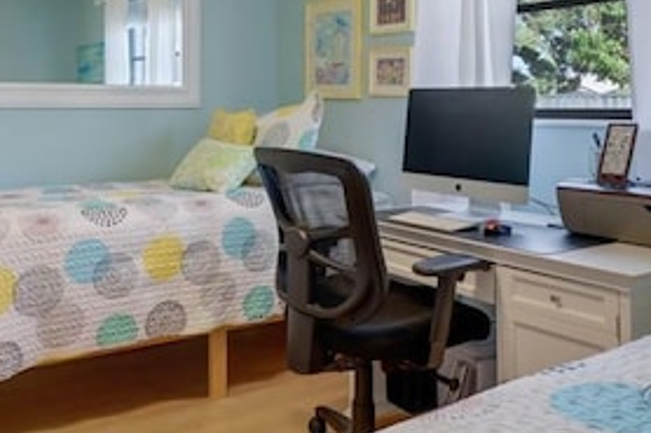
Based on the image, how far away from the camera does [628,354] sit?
1.31 m

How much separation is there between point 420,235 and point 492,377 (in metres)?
0.54

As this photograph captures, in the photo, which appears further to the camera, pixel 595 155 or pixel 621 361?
pixel 595 155

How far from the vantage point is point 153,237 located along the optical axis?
261cm

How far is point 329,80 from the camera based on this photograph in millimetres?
3766

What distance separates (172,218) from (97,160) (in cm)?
112

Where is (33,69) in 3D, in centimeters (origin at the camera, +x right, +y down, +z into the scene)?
(-151, -76, 334)

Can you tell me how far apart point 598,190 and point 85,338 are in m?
1.78

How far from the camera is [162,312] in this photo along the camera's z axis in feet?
8.66

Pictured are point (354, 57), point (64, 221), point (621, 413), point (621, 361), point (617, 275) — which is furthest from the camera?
point (354, 57)

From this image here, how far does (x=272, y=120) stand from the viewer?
339 cm

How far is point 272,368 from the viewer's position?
10.7ft

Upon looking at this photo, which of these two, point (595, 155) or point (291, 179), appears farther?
point (595, 155)

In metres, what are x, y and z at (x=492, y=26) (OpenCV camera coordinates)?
(0.65, -0.77, 2.82)

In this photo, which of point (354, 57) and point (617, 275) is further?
point (354, 57)

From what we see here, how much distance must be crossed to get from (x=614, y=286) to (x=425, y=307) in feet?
1.77

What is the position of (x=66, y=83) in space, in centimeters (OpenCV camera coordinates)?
(-137, -70, 344)

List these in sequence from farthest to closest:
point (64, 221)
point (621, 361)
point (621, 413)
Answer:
point (64, 221) > point (621, 361) > point (621, 413)

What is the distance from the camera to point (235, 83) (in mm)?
4010

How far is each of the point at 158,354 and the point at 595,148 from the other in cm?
215

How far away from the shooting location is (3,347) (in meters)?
2.25

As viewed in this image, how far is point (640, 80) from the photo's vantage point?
7.95 ft

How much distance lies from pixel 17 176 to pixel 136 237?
1.13 metres
